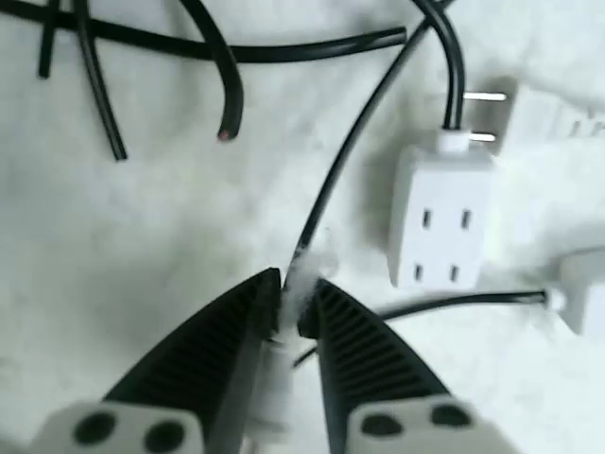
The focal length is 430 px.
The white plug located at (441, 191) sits 13 cm from the camera.
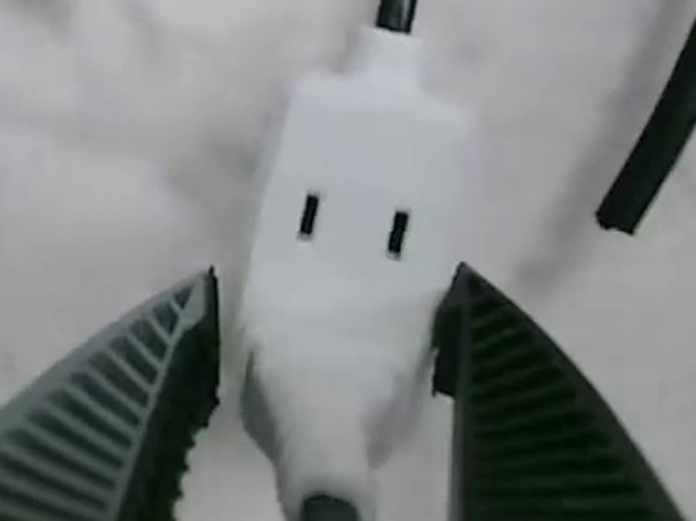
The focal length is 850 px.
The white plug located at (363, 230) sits 11 cm from the camera.
